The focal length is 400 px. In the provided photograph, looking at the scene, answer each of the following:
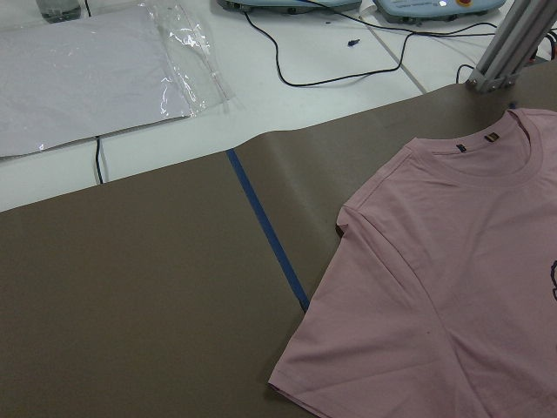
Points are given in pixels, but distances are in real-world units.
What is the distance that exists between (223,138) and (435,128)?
1.016 feet

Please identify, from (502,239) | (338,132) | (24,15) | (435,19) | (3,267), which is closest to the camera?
(3,267)

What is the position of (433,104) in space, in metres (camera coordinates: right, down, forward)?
(0.214, -0.148, 0.559)

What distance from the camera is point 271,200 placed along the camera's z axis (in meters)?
0.454

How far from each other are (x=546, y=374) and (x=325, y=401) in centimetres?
21.3

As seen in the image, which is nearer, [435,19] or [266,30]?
[266,30]

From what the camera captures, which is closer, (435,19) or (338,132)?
(338,132)

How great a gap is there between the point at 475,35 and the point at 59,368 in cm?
92.5

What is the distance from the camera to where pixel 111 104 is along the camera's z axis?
0.644 m

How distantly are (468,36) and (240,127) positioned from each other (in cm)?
54.4

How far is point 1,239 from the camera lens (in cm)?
40.4

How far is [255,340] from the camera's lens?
1.225ft

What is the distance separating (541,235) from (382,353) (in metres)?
0.244

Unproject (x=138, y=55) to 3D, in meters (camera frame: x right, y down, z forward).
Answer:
(-0.245, -0.273, 0.708)

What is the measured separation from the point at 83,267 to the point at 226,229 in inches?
5.68

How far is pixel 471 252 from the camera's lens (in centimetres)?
44.0

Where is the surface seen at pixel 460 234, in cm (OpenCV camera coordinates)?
(20.3, 2.6, 45.1)

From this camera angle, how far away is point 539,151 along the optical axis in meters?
0.528

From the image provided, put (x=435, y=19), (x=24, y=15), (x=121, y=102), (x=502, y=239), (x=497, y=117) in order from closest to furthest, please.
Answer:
(x=502, y=239)
(x=497, y=117)
(x=121, y=102)
(x=24, y=15)
(x=435, y=19)

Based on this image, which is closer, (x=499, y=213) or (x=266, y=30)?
(x=499, y=213)

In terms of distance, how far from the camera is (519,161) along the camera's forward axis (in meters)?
0.516

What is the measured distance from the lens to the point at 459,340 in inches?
15.25

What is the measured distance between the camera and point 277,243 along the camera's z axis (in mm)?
426
